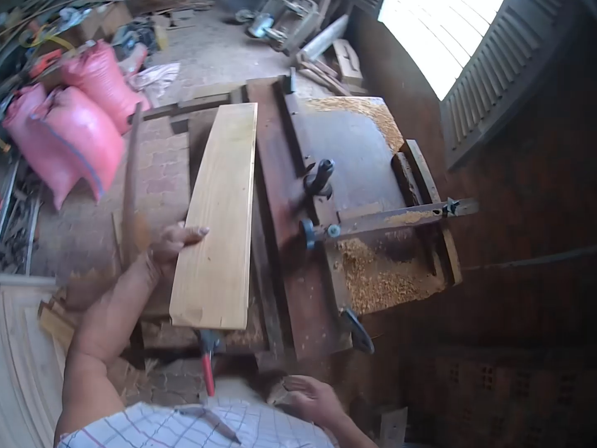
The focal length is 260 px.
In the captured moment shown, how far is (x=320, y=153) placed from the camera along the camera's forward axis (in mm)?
808

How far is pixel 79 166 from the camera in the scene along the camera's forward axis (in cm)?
125.2

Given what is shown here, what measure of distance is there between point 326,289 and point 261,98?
0.665 meters

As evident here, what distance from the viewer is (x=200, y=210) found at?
18.61 inches

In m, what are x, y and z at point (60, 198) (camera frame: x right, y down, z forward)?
(-1.744, -0.207, 1.264)

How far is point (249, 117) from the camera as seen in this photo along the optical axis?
2.251 feet

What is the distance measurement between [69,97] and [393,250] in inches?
73.71

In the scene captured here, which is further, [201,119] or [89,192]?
[89,192]

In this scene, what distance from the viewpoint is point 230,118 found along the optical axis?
2.228ft

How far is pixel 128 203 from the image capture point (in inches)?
25.30

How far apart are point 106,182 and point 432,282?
1886 millimetres

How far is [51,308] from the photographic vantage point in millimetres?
913

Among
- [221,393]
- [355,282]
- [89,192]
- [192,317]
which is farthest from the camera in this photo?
[89,192]

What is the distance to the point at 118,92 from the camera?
1265 mm

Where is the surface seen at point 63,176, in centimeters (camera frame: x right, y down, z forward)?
(-167.3, -36.3, 122.9)

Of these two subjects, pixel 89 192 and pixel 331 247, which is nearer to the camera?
pixel 331 247

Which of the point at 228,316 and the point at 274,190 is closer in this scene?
the point at 228,316

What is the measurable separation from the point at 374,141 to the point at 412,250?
39.6 centimetres

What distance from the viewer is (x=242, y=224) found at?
18.04 inches

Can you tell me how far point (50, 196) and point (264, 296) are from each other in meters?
1.923

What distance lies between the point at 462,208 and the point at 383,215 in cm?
29.2

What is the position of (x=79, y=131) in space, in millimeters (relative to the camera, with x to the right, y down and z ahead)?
(-1365, -614, 1093)

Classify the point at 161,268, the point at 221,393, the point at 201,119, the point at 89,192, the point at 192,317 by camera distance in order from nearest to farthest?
the point at 192,317
the point at 161,268
the point at 221,393
the point at 201,119
the point at 89,192
